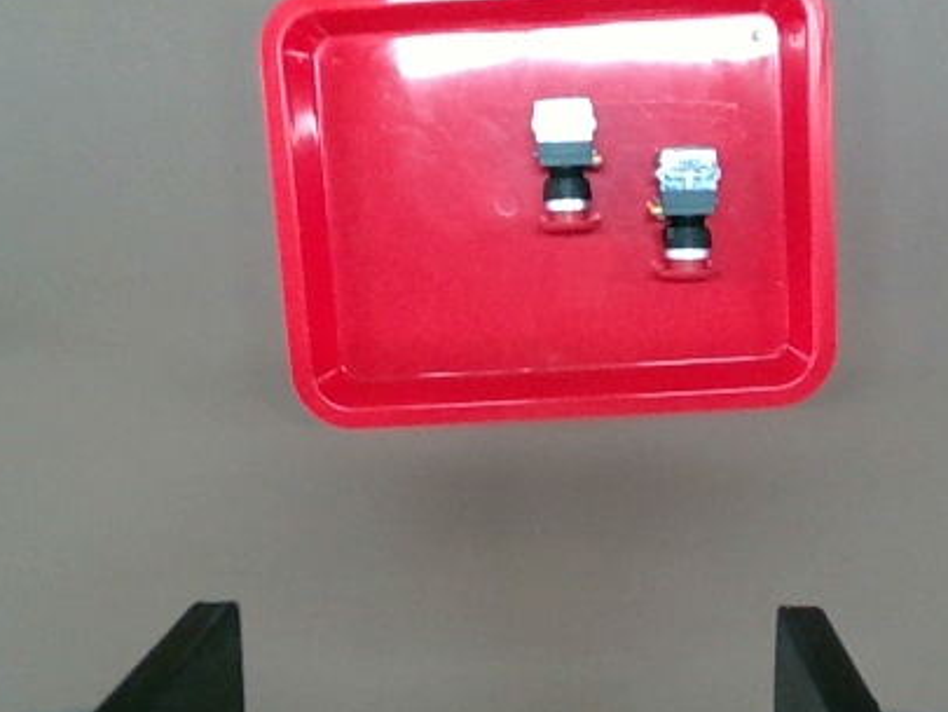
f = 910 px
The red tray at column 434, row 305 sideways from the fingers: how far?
7.6 centimetres to the left
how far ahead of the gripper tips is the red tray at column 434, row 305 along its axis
roughly 41.5 centimetres
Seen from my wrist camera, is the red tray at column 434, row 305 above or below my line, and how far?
1.1 centimetres up
